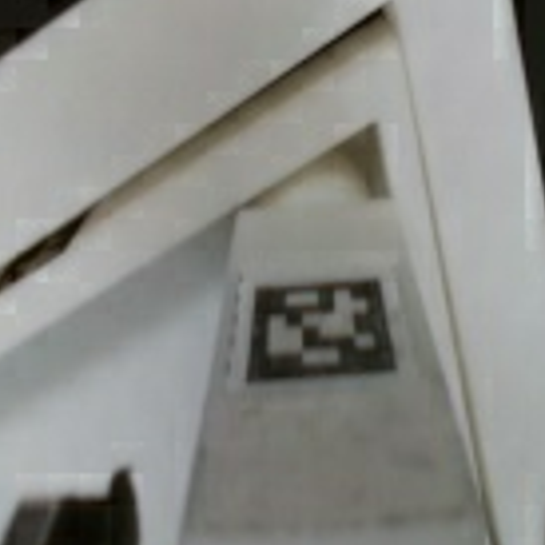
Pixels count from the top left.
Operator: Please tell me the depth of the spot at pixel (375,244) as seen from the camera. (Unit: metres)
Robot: Estimated at 0.112 m.
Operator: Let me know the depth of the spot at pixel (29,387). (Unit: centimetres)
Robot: Close to 16.2 cm.
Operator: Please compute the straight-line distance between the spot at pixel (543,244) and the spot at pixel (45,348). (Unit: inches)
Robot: The distance is about 4.6 in.
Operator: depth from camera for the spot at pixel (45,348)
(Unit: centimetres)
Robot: 16.0 cm or so.
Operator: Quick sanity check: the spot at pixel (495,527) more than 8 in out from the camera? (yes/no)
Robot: no
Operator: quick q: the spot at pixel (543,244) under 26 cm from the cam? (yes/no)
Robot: yes
